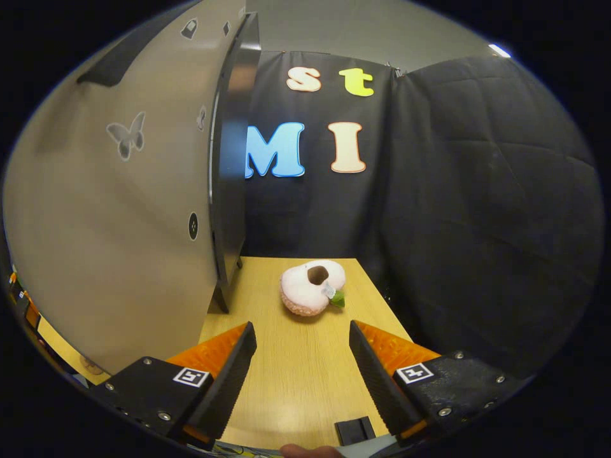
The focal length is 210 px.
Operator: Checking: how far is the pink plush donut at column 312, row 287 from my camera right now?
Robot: That's 18.3 in.
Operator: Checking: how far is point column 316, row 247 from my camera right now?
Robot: That's 34.2 in.
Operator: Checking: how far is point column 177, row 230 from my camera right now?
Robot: That's 8.5 in.
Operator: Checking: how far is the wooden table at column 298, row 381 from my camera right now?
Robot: That's 11.1 in.
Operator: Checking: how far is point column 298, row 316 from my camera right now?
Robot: That's 18.7 in.
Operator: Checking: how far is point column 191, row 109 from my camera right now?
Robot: That's 7.6 in.
